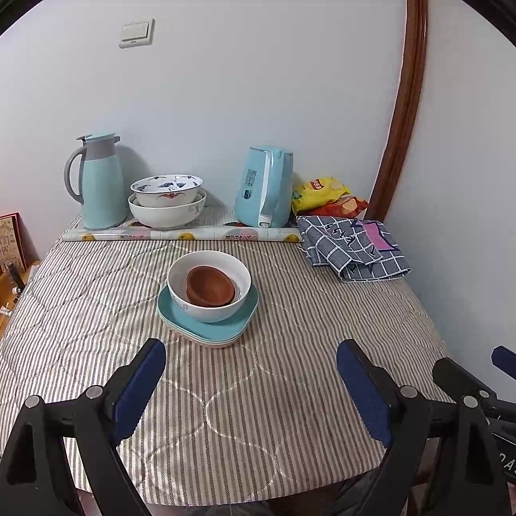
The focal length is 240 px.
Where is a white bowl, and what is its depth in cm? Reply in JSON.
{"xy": [225, 262], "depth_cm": 39.0}
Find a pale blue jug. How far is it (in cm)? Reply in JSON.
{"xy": [101, 189], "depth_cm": 48.0}
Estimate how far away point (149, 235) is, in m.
0.516
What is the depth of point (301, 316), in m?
0.419
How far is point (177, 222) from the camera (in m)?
0.525
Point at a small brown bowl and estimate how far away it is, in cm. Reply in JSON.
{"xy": [210, 287], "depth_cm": 36.4}
